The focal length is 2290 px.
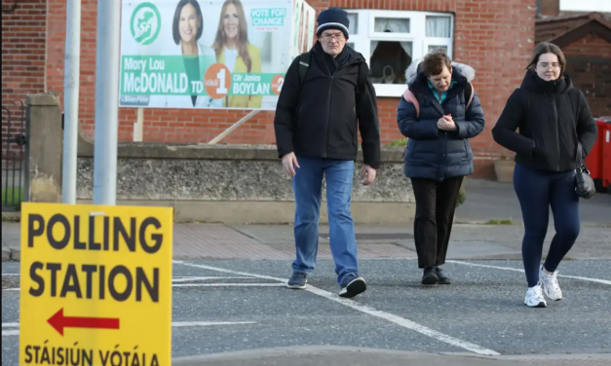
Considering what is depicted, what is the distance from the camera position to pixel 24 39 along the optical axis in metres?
39.0

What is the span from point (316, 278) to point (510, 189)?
1871cm

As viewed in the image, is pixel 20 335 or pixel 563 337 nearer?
pixel 20 335

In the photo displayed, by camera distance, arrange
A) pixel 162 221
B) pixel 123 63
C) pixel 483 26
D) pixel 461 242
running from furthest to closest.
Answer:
pixel 483 26 → pixel 123 63 → pixel 461 242 → pixel 162 221

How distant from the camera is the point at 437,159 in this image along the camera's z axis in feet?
52.5

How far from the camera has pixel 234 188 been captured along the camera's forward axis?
25984 millimetres

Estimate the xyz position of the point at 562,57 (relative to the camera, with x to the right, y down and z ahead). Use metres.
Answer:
(1.61, -0.78, 14.28)

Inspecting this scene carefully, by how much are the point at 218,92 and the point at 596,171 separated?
1000cm

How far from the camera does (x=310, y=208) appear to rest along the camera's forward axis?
1532 centimetres

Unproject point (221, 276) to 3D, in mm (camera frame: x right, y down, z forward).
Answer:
(-644, 723, 17594)

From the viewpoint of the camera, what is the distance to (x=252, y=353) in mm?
10578

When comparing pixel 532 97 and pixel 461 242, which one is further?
pixel 461 242

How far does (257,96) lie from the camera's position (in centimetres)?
2823

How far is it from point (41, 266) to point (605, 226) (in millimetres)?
20585

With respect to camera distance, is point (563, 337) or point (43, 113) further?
point (43, 113)

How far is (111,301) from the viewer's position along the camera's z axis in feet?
24.4

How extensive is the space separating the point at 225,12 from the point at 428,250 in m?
12.6

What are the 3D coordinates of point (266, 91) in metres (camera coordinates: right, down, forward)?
(-0.48, -1.13, 28.19)

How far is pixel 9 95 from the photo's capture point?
1526 inches

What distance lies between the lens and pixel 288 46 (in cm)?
2820

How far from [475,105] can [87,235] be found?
360 inches

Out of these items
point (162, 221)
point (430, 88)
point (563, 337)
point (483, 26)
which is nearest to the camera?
point (162, 221)

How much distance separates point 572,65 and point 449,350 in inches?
1416
